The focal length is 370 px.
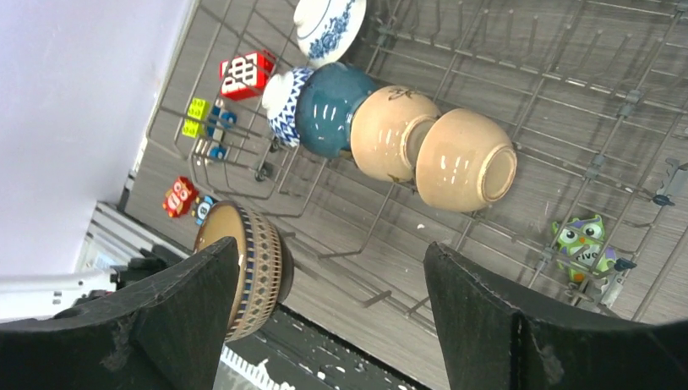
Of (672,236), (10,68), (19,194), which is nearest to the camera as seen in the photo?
(672,236)

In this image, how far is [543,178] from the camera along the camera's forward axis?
1.465 ft

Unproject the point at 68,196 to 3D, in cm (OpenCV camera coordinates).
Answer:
(-56.5, 0.3, 73.3)

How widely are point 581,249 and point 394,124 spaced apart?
25.0 cm

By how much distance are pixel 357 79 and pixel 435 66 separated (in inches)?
5.23

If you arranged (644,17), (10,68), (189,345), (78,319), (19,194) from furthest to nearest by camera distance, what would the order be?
(19,194)
(10,68)
(644,17)
(189,345)
(78,319)

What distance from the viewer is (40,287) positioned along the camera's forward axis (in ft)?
1.509

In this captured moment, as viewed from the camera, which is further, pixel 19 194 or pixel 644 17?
pixel 19 194

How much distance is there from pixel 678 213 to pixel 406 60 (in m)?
0.370

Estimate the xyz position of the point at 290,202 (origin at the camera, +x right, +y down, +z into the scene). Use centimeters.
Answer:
(-8.7, 1.2, 58.9)

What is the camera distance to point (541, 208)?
1.454 ft

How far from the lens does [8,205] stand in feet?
2.128

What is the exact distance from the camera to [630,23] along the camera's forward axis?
0.425m

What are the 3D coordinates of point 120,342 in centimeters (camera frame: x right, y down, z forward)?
(-4.1, 2.7, 6.6)

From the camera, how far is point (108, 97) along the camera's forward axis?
0.737 m

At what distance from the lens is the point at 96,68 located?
2.298ft

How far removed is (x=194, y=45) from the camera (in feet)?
2.377

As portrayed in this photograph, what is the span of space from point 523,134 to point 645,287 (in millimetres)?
213

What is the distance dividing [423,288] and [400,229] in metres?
0.085

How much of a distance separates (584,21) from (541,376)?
1.701 feet

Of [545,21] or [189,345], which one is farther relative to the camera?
[545,21]

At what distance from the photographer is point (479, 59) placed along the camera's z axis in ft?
1.613

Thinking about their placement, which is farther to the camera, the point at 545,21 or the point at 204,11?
the point at 204,11
